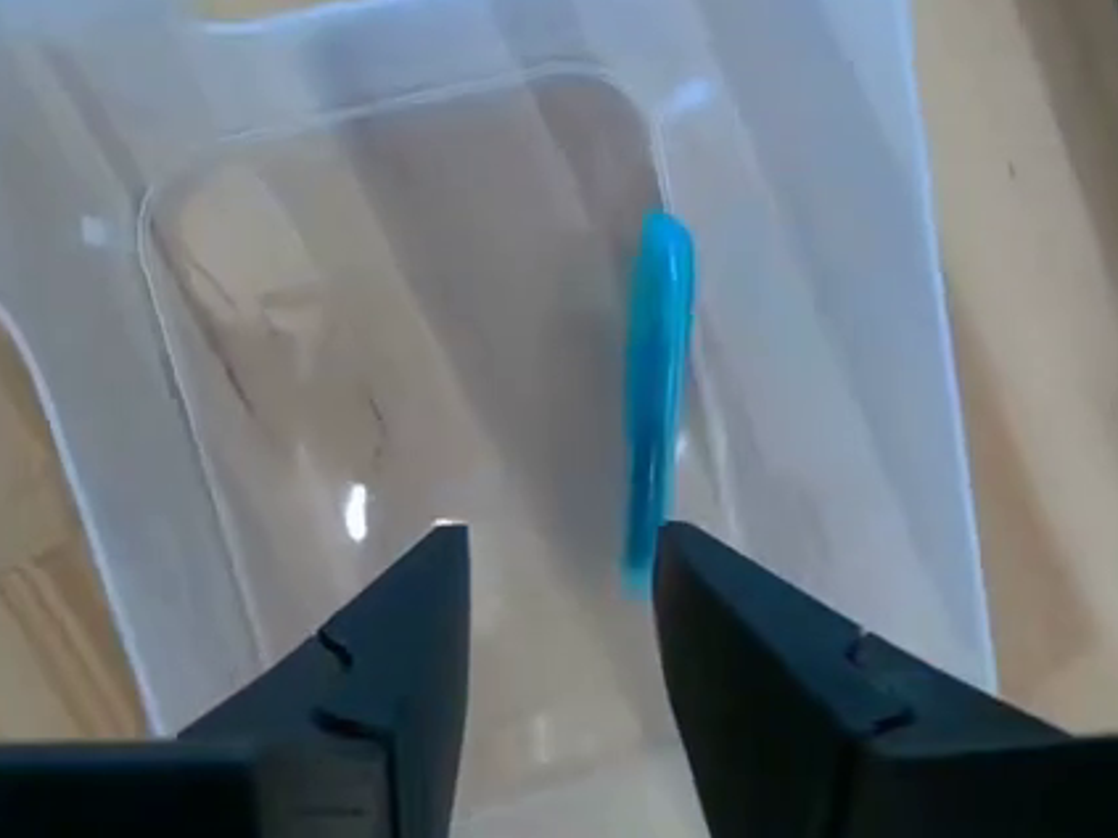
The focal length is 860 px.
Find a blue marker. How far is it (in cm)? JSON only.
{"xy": [654, 397], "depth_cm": 19.3}
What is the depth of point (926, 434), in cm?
21.2
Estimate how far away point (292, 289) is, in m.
0.191
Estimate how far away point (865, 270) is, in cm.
20.4
